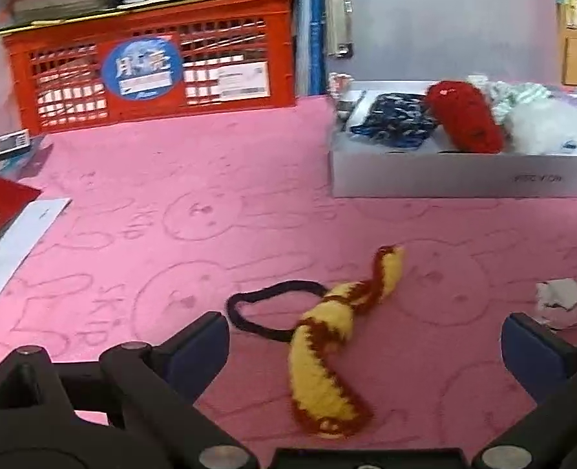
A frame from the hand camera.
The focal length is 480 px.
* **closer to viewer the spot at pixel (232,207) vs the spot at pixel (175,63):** the spot at pixel (232,207)
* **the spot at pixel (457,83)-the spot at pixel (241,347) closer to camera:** the spot at pixel (241,347)
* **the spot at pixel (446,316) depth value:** 23.2 cm
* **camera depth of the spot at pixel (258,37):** 54.6 cm
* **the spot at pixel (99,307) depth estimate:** 26.3 cm
